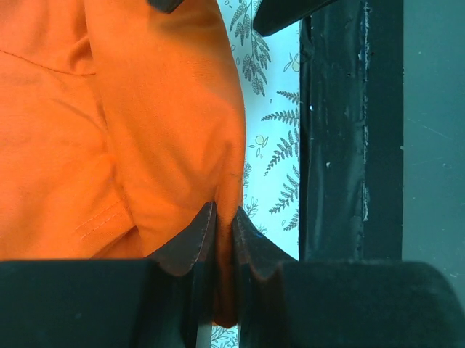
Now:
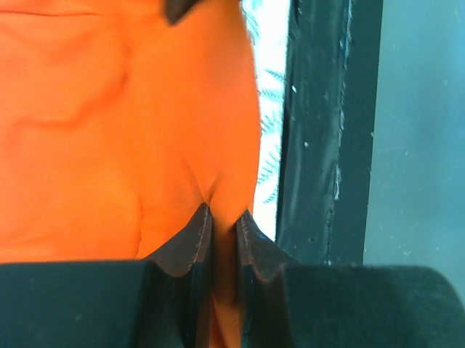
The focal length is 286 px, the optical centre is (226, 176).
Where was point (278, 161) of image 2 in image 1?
[297, 184]
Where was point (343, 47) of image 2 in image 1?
[362, 60]
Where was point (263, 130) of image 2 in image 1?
[280, 155]
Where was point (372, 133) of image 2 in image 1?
[401, 147]
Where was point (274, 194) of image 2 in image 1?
[295, 220]
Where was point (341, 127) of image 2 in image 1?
[366, 143]
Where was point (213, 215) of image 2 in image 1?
moved
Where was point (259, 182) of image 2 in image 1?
[276, 207]
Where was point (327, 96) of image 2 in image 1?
[348, 111]
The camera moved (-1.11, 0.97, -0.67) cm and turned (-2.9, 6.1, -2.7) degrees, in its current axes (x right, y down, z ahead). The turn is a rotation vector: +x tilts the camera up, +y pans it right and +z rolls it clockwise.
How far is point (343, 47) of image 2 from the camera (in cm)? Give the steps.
In image 1: (362, 60)
Lens distortion: small
Corrected for the turn = (362, 60) rotated by (2.9, -6.1, 2.7) degrees = (334, 54)
Disparity in x = 334 - 343 = -9 px, too small to triangulate
Depth: about 28.2 cm
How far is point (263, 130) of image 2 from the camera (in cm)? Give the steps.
In image 1: (280, 155)
Lens distortion: small
Corrected for the turn = (280, 155) rotated by (2.9, -6.1, 2.7) degrees = (250, 143)
Disparity in x = 250 - 263 = -13 px
Pixels from centre = 250 - 226 = 24 px
Depth = (focal length * move right - pixels from centre * move ahead) / disparity = (286 * (-1.11) - 24 * (-0.67)) / (-13) = (-317.46 - (-16.08)) / (-13) = -301.38 / (-13) = 23.2 cm
